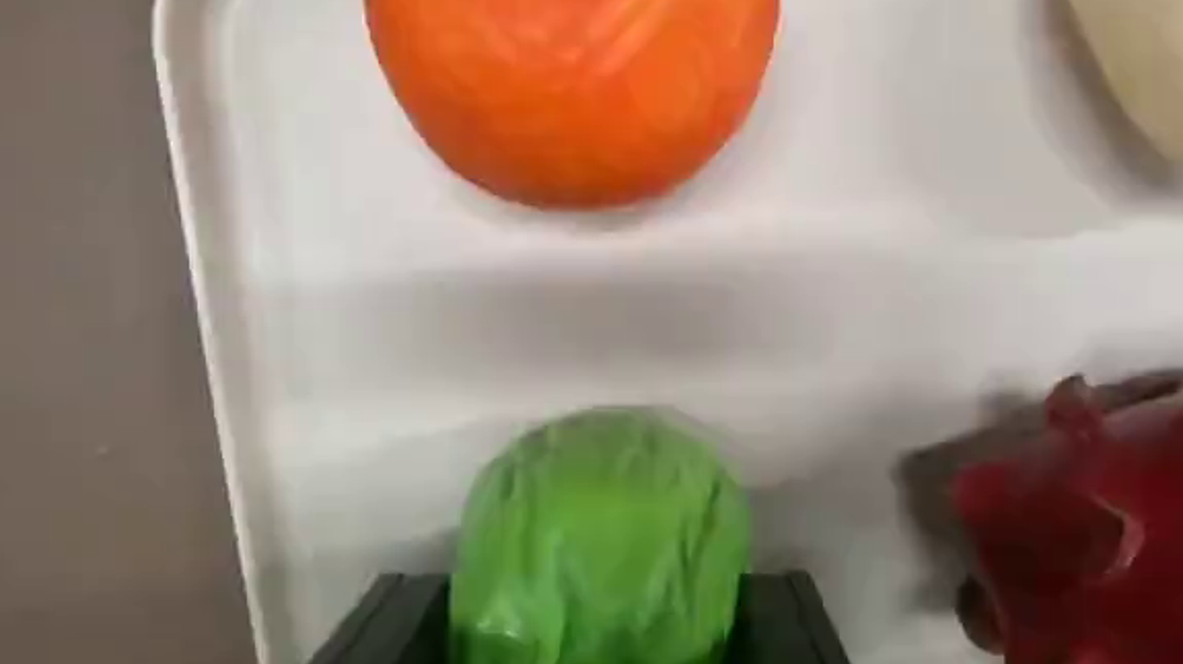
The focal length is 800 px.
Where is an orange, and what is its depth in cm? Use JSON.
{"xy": [575, 3], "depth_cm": 11.5}
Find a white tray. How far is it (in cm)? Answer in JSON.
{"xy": [926, 235], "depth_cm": 19.8}
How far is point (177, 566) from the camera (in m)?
0.190
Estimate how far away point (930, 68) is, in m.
0.192
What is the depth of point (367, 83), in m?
0.179
